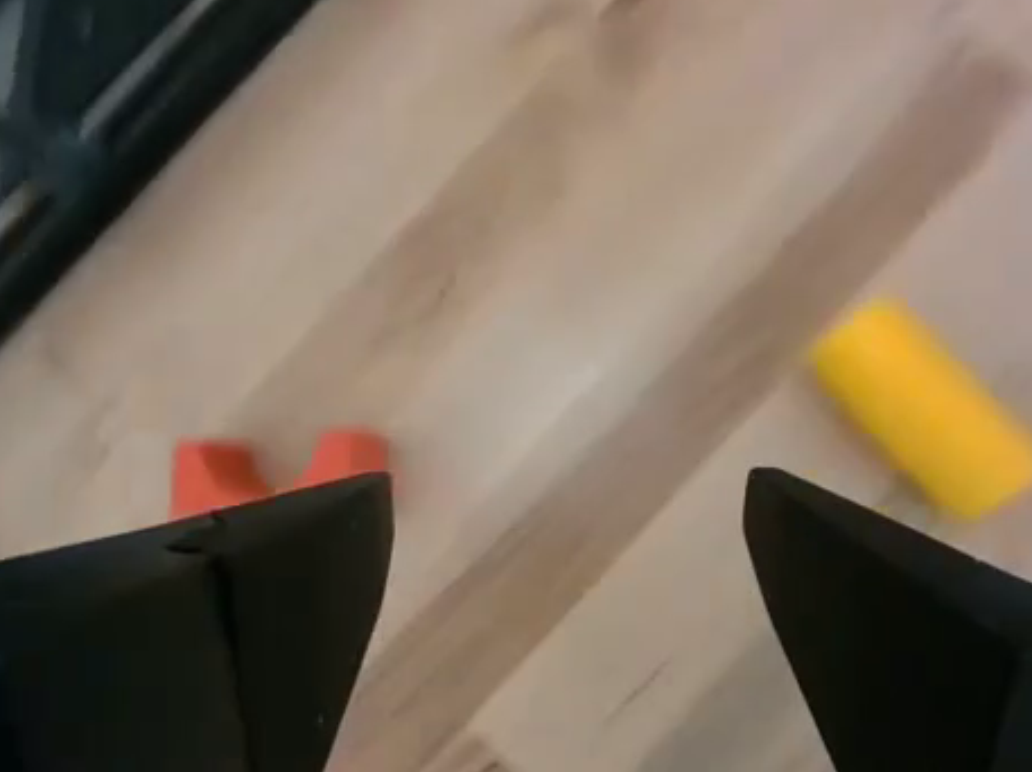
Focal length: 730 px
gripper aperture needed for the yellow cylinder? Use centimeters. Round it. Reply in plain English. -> The yellow cylinder has a width of 3cm.
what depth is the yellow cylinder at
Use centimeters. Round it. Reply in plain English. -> The camera sees the yellow cylinder at a depth of 19cm.
